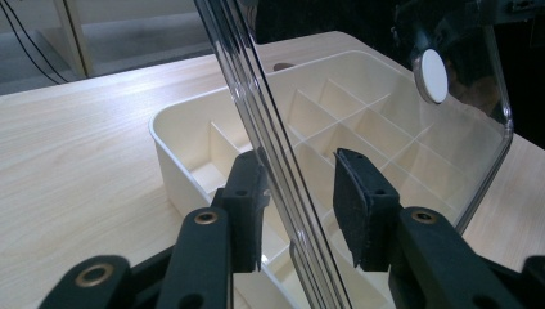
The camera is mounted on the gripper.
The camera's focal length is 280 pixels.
camera-to-point 147,164 distance - 0.26 m
closer one (the box at 187,129, point 99,19) - the box at 187,129
point-to-point distance the box at 187,129–point 34,245 - 0.13 m
estimated depth of point 144,278 - 0.06 m
depth reading for point 67,161 - 0.25 m
further back: point 107,17 or point 102,40 - point 102,40
